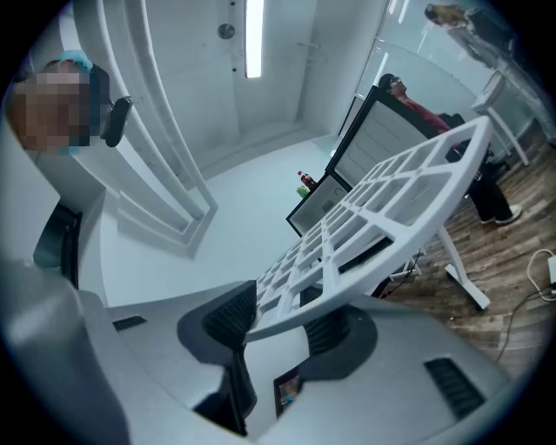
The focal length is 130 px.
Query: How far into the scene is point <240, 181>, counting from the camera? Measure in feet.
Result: I'd say 5.7 feet.
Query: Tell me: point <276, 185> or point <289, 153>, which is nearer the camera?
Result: The nearer one is point <276, 185>.
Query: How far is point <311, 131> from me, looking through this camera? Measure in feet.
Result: Close to 7.9 feet.
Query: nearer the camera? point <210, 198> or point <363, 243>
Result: Going with point <363, 243>.
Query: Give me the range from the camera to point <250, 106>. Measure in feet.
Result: 5.8 feet, roughly.
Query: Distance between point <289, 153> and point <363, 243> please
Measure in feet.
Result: That's roughly 7.4 feet.
